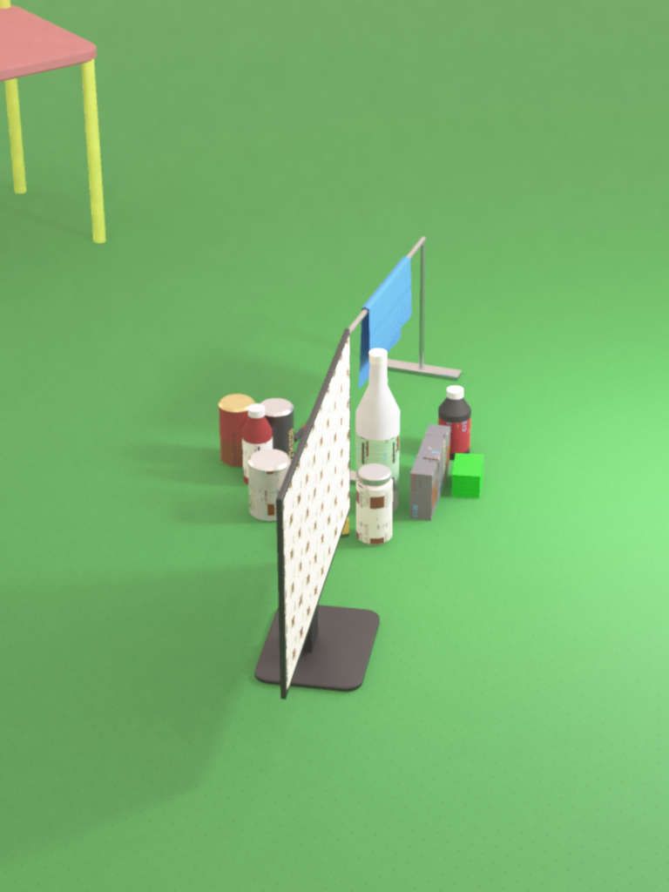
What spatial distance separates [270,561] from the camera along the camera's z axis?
339.8cm

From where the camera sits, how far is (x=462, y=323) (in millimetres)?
4212

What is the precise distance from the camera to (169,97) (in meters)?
5.477

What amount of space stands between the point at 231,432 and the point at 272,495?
0.696ft

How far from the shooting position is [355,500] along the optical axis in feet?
11.726

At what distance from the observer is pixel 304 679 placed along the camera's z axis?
3.080m

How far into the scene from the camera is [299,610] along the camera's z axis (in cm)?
293.6

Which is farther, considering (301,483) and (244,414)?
(244,414)

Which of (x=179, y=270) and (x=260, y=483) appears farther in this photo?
(x=179, y=270)

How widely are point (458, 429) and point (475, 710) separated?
0.773 meters

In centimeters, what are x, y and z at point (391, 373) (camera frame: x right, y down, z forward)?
(11.5, -14.6, 401.2)

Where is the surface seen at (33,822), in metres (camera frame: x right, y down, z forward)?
(-0.422, 0.529, 2.803)

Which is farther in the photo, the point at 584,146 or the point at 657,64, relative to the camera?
the point at 657,64

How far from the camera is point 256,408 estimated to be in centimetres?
356.6

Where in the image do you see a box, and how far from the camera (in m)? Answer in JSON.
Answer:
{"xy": [429, 472], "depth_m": 3.474}

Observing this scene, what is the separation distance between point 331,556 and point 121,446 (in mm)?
705

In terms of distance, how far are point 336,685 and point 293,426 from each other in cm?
70.5

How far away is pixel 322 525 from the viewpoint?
3086 millimetres

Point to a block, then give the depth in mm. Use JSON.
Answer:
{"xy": [467, 476], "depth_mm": 3557}
